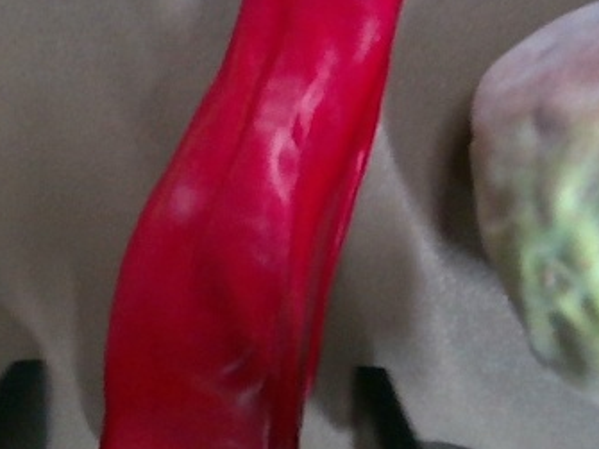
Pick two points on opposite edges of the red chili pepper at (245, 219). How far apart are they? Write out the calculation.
True size ≈ 3.6 cm
Edges: (148, 200), (343, 238)
Size in pixels = √((343 − 148)² + (238 − 200)²) = 199 px
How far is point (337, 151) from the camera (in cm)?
11.4
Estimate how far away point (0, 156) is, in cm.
13.8
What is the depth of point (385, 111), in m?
0.138
